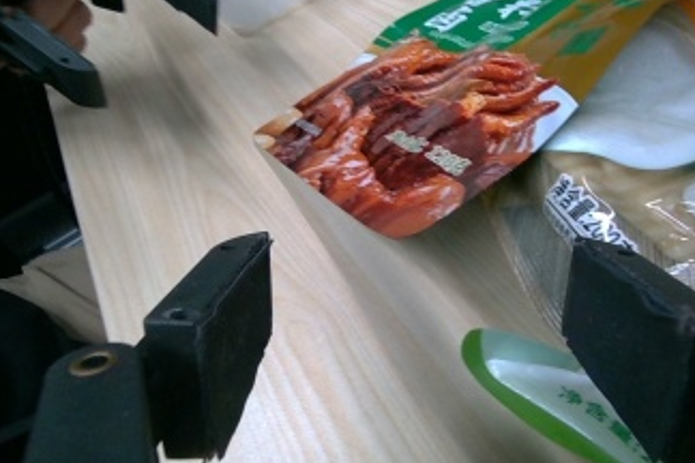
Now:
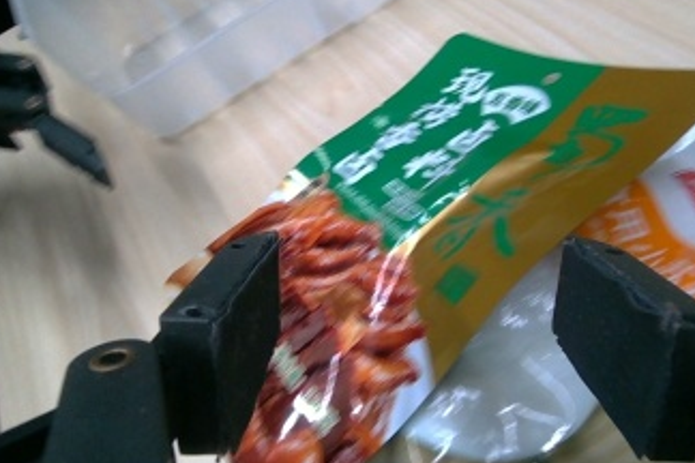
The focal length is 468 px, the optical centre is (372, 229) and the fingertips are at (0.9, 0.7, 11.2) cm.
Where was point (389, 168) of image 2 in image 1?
[481, 16]
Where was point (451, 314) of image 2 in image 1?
[580, 61]
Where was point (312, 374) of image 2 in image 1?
[434, 139]
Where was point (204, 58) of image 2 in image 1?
out of view
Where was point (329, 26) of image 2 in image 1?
out of view
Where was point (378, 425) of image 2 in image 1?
[521, 147]
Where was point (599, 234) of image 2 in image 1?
out of view
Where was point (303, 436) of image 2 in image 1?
[434, 181]
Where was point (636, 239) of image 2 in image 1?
out of view
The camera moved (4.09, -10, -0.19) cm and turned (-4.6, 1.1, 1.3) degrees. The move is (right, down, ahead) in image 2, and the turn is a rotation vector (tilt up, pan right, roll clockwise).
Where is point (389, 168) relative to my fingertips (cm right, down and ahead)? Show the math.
In image 1: (481, 16)
Lens distortion: small
Corrected for the turn = (481, 16) rotated by (4.6, -1.1, -1.3) degrees = (470, -33)
Disparity in y = -33 - 168 = -201 px
Pixels from centre = -33 - 229 = -262 px
Depth = (focal length * move down - pixels from centre * move ahead) / disparity = (468 * (-10) - (-262) * (-0.19)) / (-201) = (-4680 - 49.78) / (-201) = -4729.78 / (-201) = 23.5 cm
Right of the camera = (x - centre x) * depth / focal length = (389 - 372) * 23.5 / 468 = 0.9 cm
Down from the camera = (y - centre y) * depth / focal length = (168 - 229) * 23.5 / 468 = -3.1 cm
From the fingertips = (right, down, depth) - fingertips = (0.9, -3.1, 23.5) - (0.9, 0.7, 11.2) = (0.0, -3.8, 12.3) cm
Between the fingers? no
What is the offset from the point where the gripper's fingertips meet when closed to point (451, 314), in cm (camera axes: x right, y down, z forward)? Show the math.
In image 1: (580, 61)
Lens distortion: small
Corrected for the turn = (580, 61) rotated by (4.6, -1.1, -1.3) degrees = (572, 14)
Disparity in y = 14 - 314 = -300 px
Pixels from centre = 14 - 229 = -215 px
Depth = (focal length * move down - pixels from centre * move ahead) / disparity = (468 * (-10) - (-215) * (-0.19)) / (-300) = (-4680 - 40.85) / (-300) = -4720.85 / (-300) = 15.7 cm
Right of the camera = (x - centre x) * depth / focal length = (451 - 372) * 15.7 / 468 = 2.7 cm
Down from the camera = (y - centre y) * depth / focal length = (314 - 229) * 15.7 / 468 = 2.9 cm
From the fingertips = (right, down, depth) - fingertips = (2.7, 2.9, 15.7) - (0.9, 0.7, 11.2) = (1.8, 2.2, 4.5) cm
Between the fingers? no
